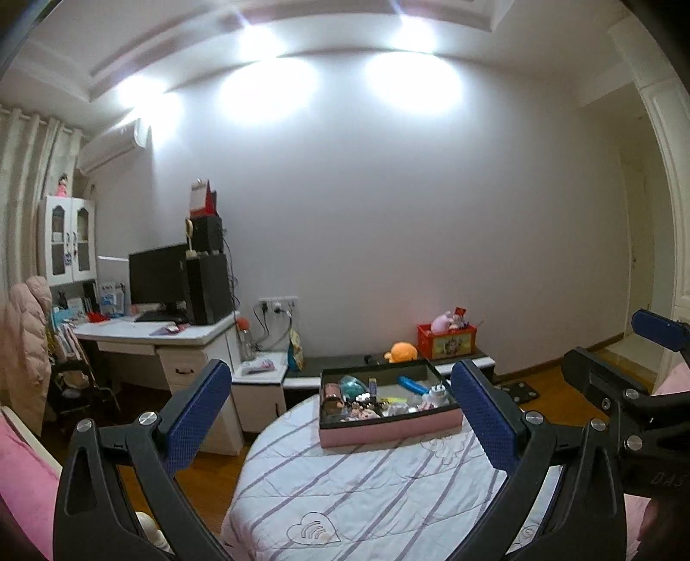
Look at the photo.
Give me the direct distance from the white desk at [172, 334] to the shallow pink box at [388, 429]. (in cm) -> 112.3 cm
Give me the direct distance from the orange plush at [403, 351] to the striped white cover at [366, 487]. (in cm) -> 104.9 cm
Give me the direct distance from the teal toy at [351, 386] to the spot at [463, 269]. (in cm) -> 129.0 cm
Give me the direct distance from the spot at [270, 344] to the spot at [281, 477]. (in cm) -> 129.4 cm
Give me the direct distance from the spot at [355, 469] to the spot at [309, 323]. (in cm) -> 125.0 cm
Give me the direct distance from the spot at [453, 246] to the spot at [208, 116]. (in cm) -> 187.5 cm
